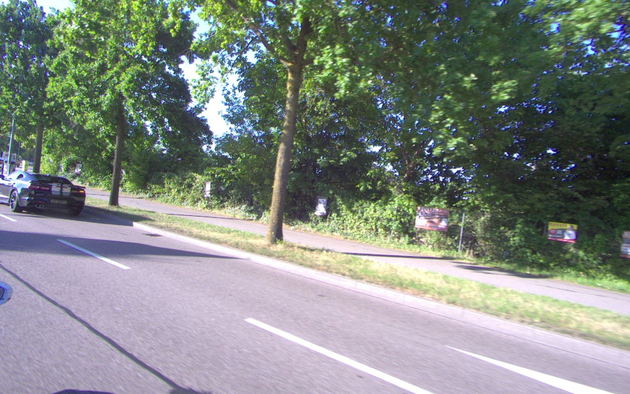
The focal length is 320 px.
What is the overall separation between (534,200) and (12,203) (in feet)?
58.0

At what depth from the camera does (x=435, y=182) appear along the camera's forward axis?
1714 centimetres

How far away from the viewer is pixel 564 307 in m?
6.61

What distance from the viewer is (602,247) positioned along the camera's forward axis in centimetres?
1070

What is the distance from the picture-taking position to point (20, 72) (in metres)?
17.9

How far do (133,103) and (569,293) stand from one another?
15505mm

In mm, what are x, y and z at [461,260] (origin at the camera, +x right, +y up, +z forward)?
(5064, -1831, 11341)

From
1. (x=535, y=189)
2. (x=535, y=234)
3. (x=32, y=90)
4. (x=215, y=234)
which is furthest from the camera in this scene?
(x=32, y=90)

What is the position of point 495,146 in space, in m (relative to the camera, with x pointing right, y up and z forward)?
(5.54, 1.76, 10.02)

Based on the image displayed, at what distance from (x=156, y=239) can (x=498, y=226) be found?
37.8 feet

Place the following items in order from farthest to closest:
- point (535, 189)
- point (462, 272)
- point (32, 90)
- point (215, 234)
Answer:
point (32, 90)
point (535, 189)
point (215, 234)
point (462, 272)

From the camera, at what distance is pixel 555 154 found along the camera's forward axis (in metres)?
13.8

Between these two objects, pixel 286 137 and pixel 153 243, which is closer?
pixel 153 243

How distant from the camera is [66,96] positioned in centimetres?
1385

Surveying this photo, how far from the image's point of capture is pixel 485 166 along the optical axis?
11.5m

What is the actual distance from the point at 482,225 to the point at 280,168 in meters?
7.90

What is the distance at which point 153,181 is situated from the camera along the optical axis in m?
22.4

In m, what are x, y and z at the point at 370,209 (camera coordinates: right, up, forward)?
(2.30, -0.16, 13.84)

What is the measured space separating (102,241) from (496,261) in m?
12.5

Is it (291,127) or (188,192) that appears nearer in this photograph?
(291,127)

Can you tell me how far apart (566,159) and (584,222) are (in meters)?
2.44

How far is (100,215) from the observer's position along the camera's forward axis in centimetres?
1258
